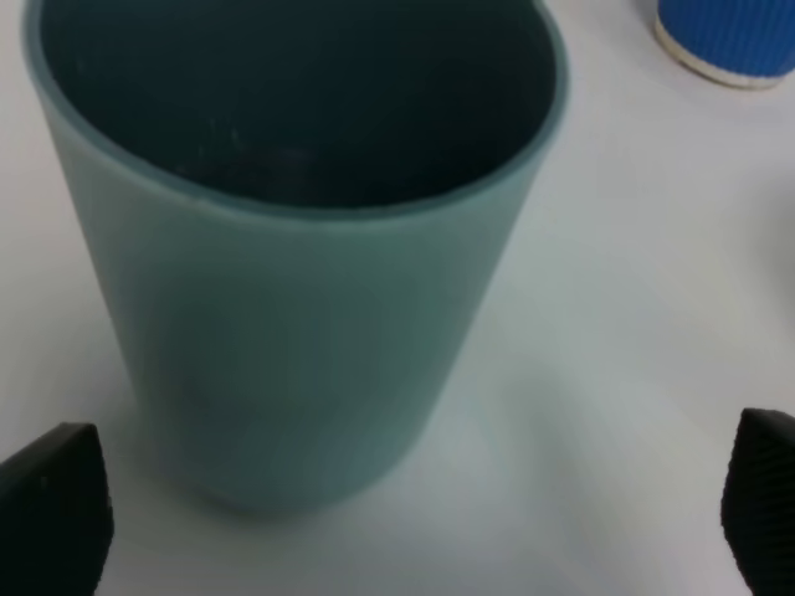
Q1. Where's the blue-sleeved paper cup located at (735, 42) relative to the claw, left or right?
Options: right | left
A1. right

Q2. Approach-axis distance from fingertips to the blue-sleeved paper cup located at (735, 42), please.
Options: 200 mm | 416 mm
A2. 200 mm

